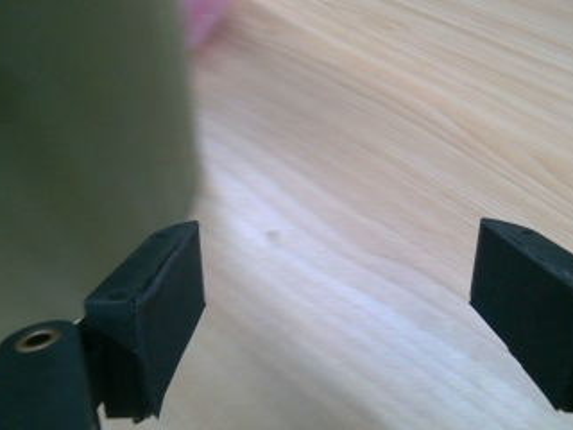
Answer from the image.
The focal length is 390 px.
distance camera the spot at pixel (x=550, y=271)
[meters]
0.070 m
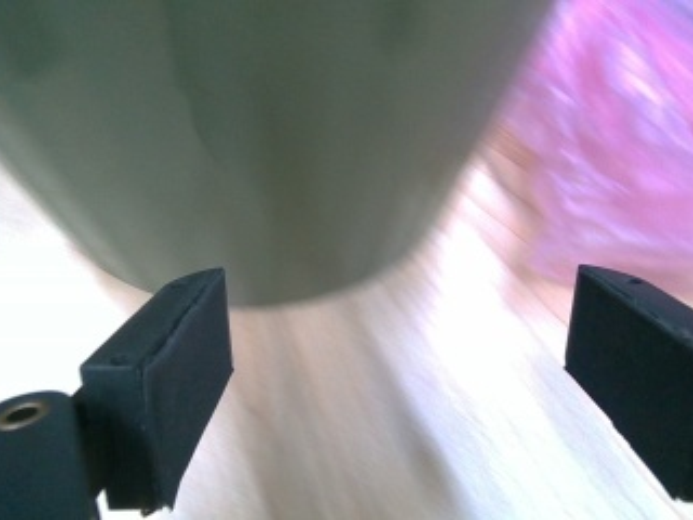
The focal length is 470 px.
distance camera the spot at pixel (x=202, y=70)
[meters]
0.079 m
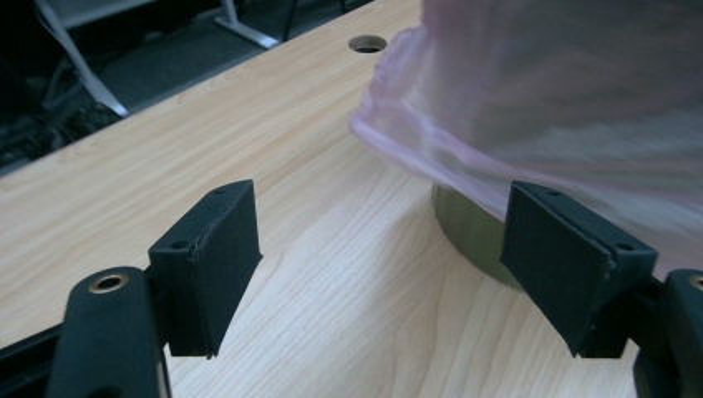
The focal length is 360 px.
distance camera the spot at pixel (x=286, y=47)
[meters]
0.457 m
